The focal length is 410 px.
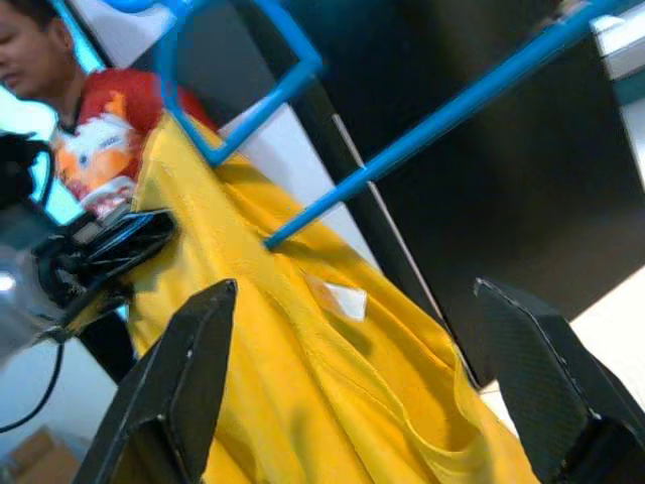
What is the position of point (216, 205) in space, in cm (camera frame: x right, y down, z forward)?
(-5.2, -1.5, 20.4)

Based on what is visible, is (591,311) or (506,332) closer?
(506,332)

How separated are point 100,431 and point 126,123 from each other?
914 mm

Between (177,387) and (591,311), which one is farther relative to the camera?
(591,311)

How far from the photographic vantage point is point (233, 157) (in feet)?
0.699

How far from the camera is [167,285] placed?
22.5 centimetres

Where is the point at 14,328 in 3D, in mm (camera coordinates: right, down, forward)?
(-188, 57, 251)

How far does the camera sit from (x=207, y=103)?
89.8 cm

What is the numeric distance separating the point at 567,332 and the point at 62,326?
25.6cm

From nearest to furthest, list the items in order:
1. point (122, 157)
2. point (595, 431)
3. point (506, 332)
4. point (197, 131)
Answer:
1. point (595, 431)
2. point (506, 332)
3. point (197, 131)
4. point (122, 157)

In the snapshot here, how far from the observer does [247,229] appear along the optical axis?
203 millimetres

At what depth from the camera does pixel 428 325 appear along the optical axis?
8.37 inches

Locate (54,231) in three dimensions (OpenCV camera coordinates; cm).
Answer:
(-15.5, -0.2, 23.8)

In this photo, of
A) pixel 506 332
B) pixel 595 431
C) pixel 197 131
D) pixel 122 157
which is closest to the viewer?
pixel 595 431

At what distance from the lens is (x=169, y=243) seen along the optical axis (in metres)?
0.220

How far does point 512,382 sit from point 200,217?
0.529 ft

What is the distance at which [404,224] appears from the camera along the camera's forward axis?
94.3cm

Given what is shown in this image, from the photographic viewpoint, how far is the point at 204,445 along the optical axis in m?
0.083

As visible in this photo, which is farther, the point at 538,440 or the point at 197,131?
the point at 197,131

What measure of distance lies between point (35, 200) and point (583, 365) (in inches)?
12.12

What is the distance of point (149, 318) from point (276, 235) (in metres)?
0.098

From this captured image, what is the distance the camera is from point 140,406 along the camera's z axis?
2.70 inches

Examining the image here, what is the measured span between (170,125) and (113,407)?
0.159m
